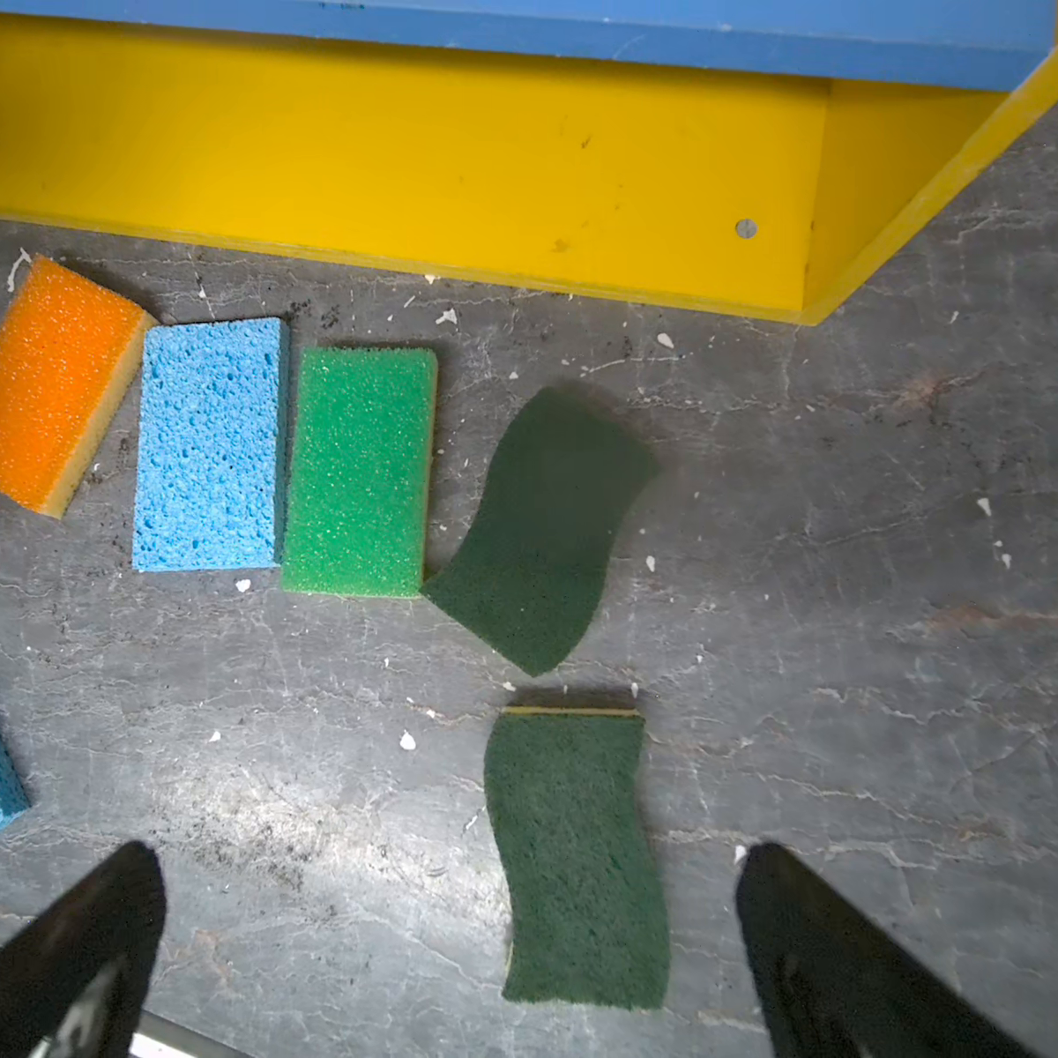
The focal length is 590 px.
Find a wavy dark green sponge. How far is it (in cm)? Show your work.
Location: (517, 585)
Endpoints: (487, 642), (604, 419)
Apparent span = √((604 − 487)² + (642 − 419)²) = 252 px
Real span ≈ 11.0 cm
Distance from the camera = focal length × real span / apparent span = 590 × 11.0 / 252 = 25.8 cm
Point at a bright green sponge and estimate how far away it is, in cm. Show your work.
Location: (364, 391)
Endpoints: (349, 595), (369, 349)
Apparent span = √((369 − 349)² + (595 − 349)²) = 247 px
Real span ≈ 11.3 cm
Distance from the camera = focal length × real span / apparent span = 590 × 11.3 / 247 = 27.0 cm
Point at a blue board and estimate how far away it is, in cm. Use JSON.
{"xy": [905, 41], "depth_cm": 15.4}
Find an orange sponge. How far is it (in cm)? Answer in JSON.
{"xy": [41, 394], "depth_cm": 31.2}
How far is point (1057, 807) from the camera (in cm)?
25.5
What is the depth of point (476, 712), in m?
0.29
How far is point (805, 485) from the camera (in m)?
0.28
